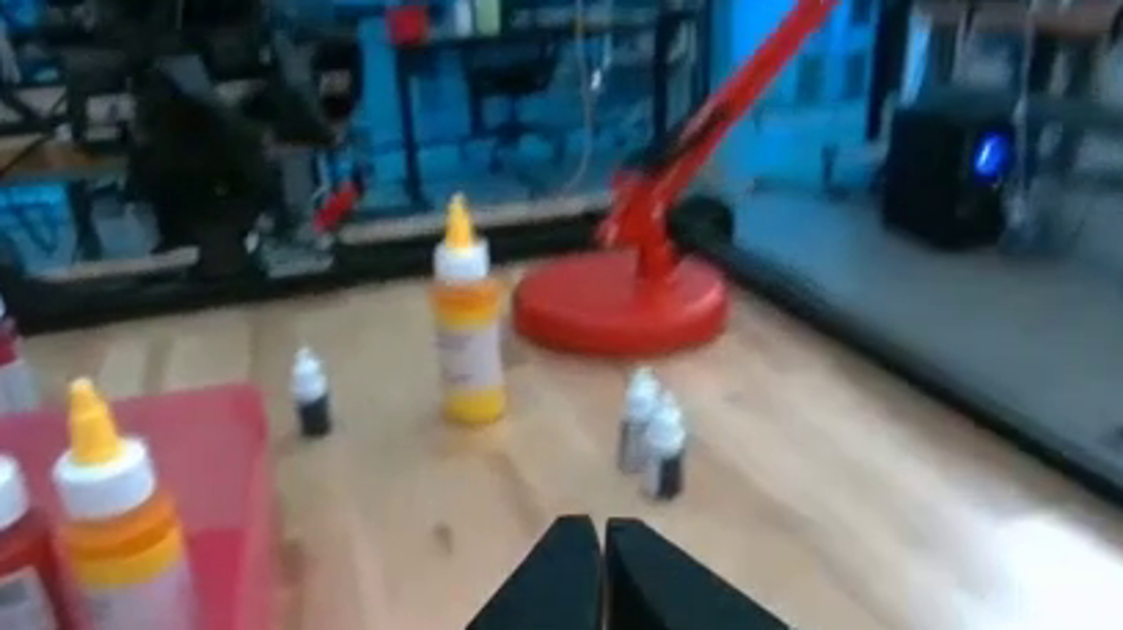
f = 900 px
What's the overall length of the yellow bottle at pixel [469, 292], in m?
0.118 metres
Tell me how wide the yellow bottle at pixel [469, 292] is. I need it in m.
0.035 metres
